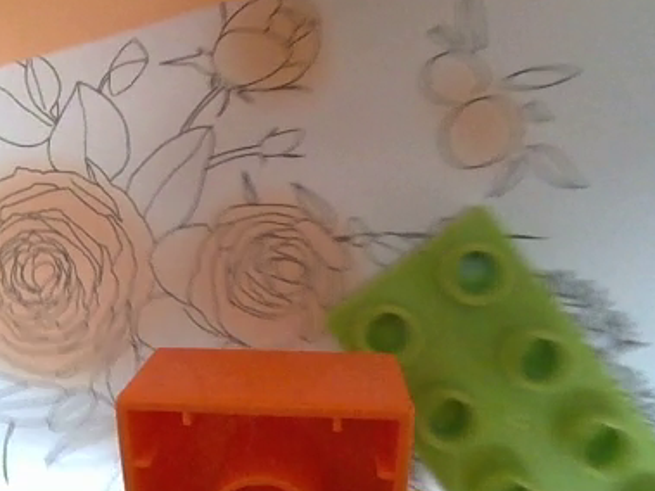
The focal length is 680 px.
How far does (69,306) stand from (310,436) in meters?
0.064

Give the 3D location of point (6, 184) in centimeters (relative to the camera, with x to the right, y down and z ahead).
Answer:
(-5.9, -1.1, 12.0)

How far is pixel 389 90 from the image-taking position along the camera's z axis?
0.116m

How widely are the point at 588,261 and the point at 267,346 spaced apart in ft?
0.183

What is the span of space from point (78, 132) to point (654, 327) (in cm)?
10.4

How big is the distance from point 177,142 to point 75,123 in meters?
0.019

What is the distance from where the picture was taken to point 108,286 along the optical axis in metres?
0.120

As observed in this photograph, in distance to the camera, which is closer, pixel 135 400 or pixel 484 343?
pixel 135 400

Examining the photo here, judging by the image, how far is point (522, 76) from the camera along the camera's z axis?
11.5 centimetres

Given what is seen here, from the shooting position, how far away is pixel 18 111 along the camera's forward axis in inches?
4.69

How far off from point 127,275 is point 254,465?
0.057 m

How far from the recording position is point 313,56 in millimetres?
117

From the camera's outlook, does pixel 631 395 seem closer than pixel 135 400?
No

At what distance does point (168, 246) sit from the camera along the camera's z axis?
0.119 meters

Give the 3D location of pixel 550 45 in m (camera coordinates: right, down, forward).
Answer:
(0.036, -0.032, 0.115)

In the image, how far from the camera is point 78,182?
0.119m

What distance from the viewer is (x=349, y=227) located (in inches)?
4.62

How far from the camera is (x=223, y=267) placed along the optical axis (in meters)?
0.119

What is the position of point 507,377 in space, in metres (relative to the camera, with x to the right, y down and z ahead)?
(0.028, 0.021, 0.107)

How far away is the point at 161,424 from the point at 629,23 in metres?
0.096
